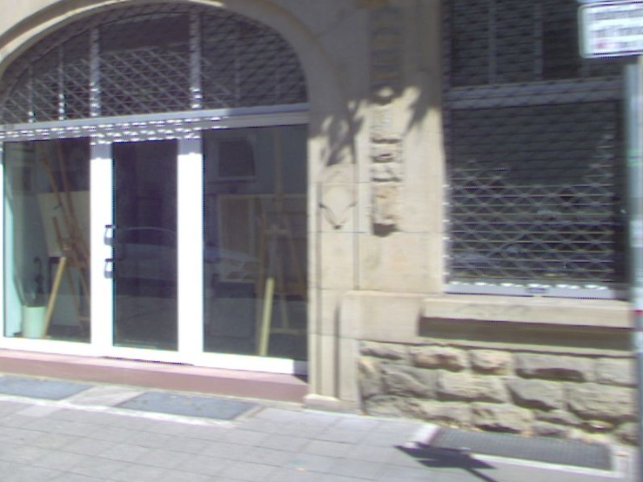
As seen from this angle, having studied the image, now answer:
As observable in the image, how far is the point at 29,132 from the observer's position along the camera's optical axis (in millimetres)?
8050

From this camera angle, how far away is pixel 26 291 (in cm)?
906

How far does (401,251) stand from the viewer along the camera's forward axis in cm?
648

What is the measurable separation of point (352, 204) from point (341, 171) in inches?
10.3

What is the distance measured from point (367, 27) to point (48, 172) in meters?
4.53

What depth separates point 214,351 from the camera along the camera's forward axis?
8.28m

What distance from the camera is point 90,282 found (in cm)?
944

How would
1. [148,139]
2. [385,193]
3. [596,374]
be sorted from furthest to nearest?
[148,139], [385,193], [596,374]

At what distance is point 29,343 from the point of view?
26.6 ft

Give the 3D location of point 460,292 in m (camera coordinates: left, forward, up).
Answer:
(-1.01, 6.63, -0.36)

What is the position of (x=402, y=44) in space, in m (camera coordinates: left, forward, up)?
(-0.58, 6.45, 1.39)

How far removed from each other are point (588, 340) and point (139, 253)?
595 cm

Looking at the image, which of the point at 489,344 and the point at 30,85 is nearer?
the point at 489,344

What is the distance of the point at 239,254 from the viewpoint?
7.92 metres

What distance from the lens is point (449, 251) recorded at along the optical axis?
660 cm

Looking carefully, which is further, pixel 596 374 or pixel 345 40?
pixel 345 40

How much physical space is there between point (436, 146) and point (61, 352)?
4.02 meters

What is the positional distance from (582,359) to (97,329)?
13.6 feet

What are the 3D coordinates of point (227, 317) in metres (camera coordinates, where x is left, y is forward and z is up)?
(1.06, 9.51, -0.81)

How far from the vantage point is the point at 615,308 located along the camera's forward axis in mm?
6060

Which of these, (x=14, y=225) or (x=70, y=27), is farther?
(x=14, y=225)

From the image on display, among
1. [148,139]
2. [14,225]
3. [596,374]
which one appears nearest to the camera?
[596,374]

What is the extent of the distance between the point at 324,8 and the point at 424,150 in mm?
1313
